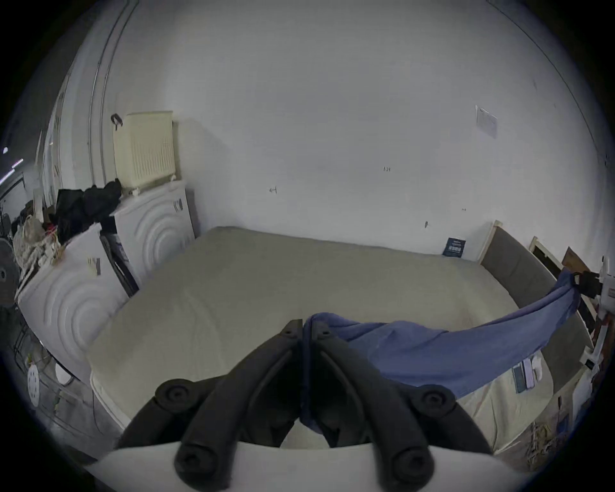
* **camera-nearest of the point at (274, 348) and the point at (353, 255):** point at (274, 348)
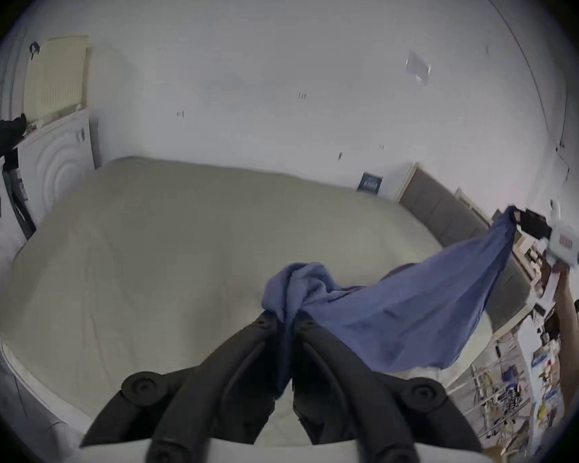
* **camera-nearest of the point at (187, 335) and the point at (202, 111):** point at (187, 335)
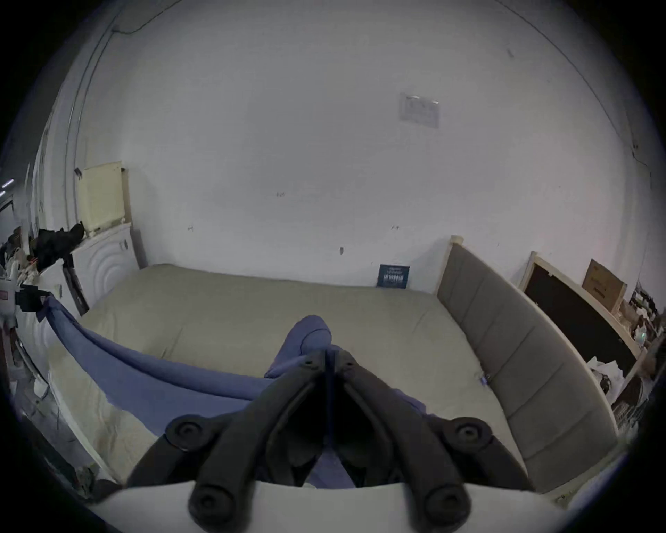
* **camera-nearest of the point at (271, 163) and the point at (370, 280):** point at (271, 163)
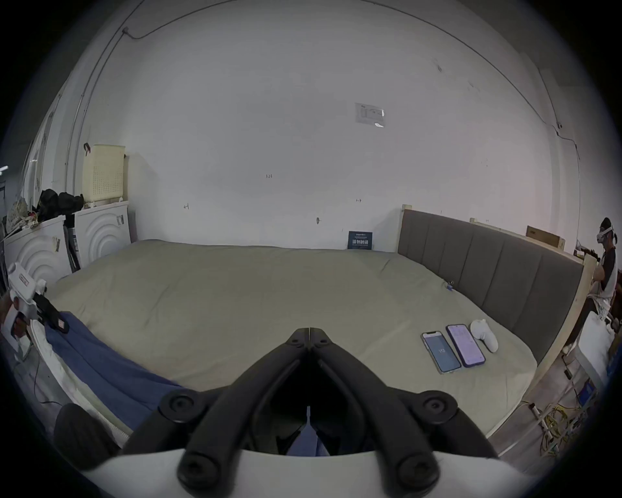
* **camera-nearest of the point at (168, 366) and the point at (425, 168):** point at (168, 366)
